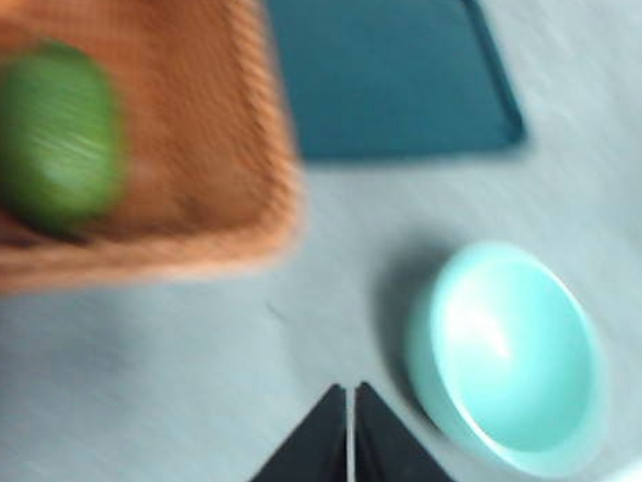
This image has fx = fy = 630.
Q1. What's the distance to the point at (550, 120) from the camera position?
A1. 0.525 metres from the camera.

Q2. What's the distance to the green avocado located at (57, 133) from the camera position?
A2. 0.253 metres from the camera.

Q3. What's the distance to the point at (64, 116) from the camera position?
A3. 0.255 metres from the camera.

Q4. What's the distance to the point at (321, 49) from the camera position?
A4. 0.420 metres from the camera.

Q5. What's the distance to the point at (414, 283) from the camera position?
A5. 0.386 metres from the camera.

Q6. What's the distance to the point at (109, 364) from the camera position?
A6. 0.283 metres from the camera.

